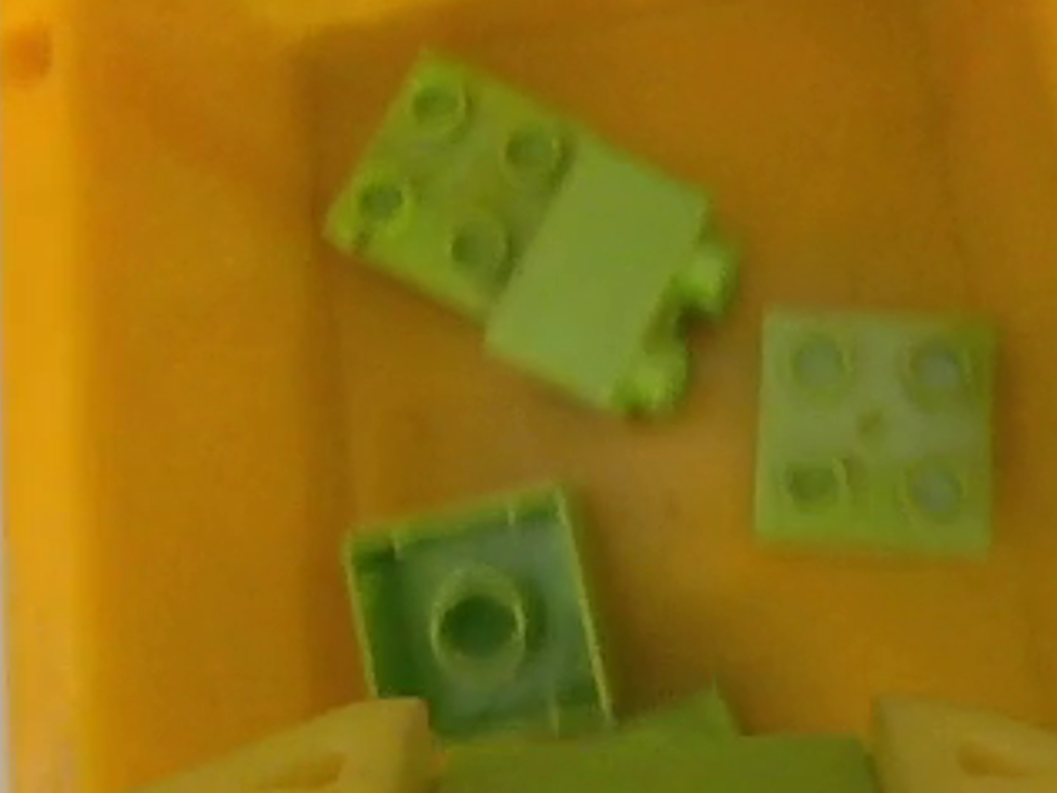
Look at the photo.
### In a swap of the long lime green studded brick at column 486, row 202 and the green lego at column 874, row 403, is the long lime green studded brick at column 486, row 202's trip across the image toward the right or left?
Right.

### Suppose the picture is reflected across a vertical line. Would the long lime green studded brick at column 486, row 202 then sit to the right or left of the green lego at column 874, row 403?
Right.

